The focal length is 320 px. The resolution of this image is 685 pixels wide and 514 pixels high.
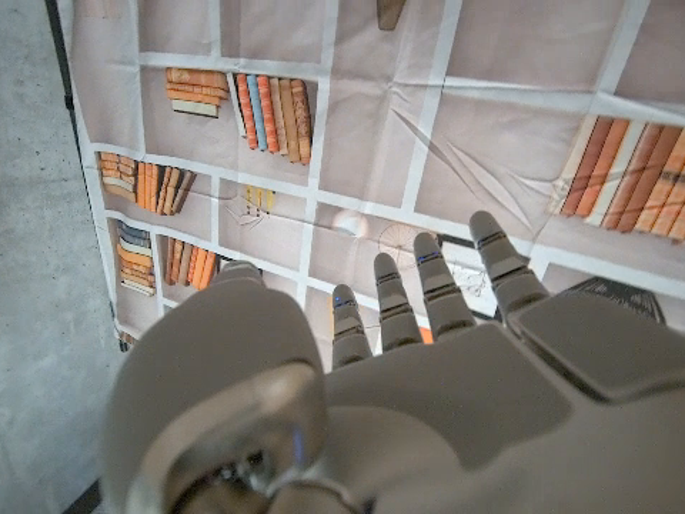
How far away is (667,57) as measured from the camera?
1.075ft

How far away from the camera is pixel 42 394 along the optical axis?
34.85 inches

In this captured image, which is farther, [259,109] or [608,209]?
[259,109]

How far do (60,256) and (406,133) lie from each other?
961 mm

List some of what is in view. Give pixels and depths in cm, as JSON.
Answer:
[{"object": "printed bookshelf backdrop", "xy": [681, 157], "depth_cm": 34.1}]

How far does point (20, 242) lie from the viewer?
0.747 m

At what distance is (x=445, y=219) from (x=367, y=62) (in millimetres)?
216

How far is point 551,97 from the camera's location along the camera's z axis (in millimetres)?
364

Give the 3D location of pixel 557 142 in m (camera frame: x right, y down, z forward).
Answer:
(0.242, -0.119, 0.372)

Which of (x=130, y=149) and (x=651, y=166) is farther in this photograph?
(x=130, y=149)

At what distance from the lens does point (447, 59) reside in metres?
0.389

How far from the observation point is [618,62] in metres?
0.339

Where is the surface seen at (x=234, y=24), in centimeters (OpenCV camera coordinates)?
(-16.1, -31.6, 47.4)

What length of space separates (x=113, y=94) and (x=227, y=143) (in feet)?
0.924

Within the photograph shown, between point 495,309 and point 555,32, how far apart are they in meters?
0.300

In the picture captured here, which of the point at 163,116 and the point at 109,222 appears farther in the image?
the point at 109,222

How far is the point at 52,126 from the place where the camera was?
0.751m

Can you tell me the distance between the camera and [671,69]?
0.328m
